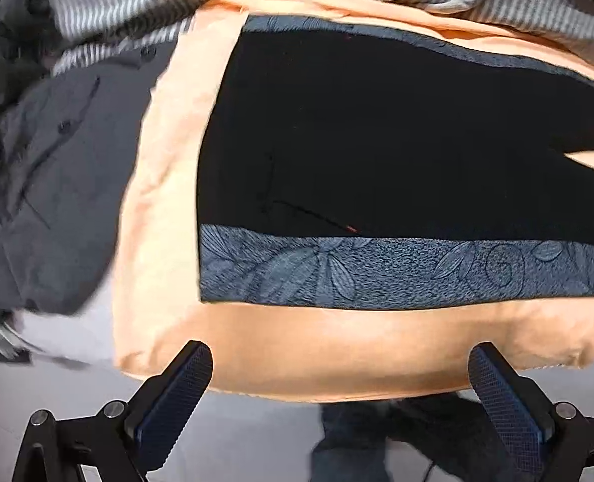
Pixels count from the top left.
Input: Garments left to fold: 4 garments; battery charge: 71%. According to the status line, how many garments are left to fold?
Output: 4 garments
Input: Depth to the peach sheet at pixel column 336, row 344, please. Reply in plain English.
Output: 0.267 meters from the camera.
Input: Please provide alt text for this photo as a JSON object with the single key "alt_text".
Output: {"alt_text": "A black cloth with a patterned grey border lies on a peach fabric, viewed from above a two-fingered gripper."}
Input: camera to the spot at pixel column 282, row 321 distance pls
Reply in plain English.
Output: 0.267 meters from the camera.
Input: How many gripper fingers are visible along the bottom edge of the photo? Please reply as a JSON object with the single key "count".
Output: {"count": 2}
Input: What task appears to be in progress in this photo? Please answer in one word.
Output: Folding
